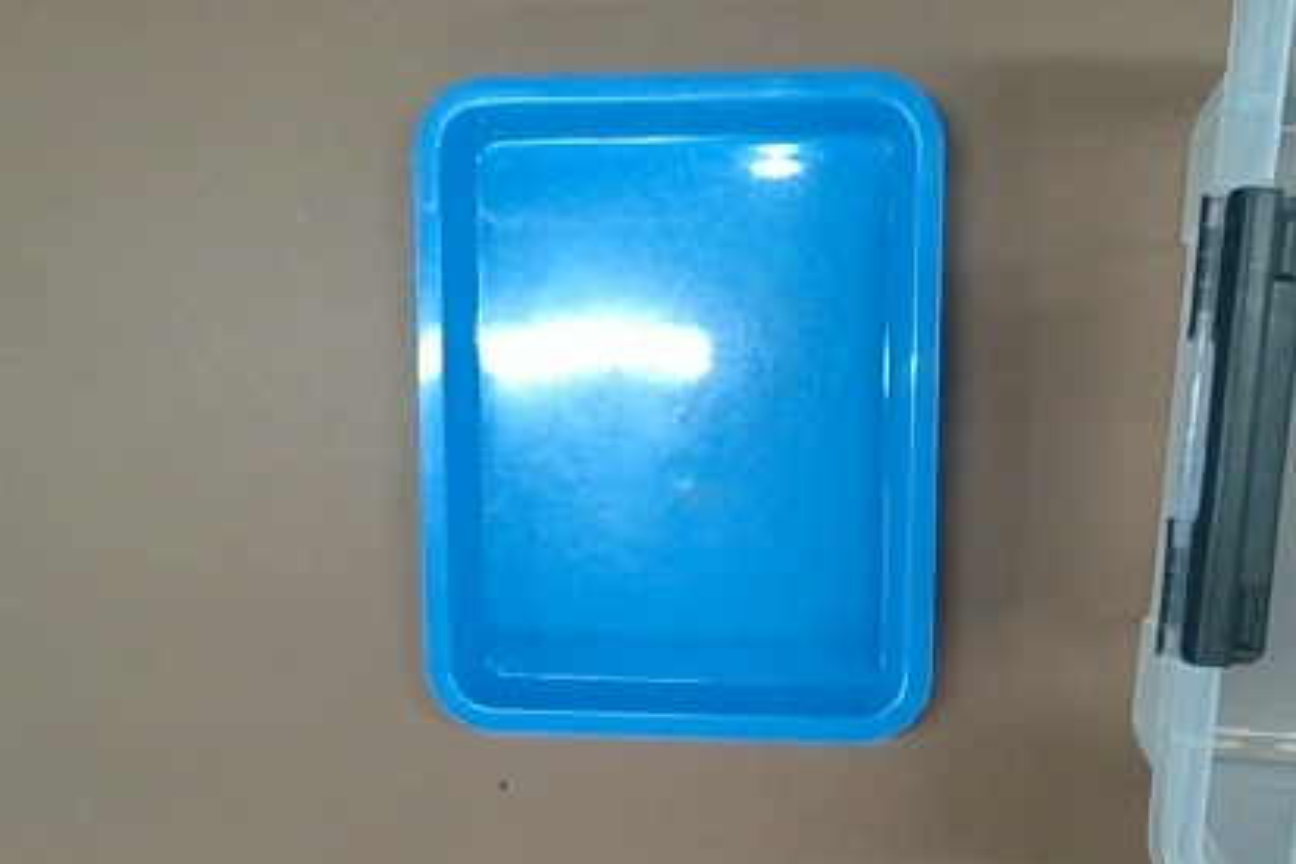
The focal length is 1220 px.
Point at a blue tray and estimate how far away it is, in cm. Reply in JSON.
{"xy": [680, 273], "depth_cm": 63.1}
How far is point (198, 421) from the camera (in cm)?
66.2
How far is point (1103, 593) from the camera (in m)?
0.64
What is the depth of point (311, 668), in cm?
67.5
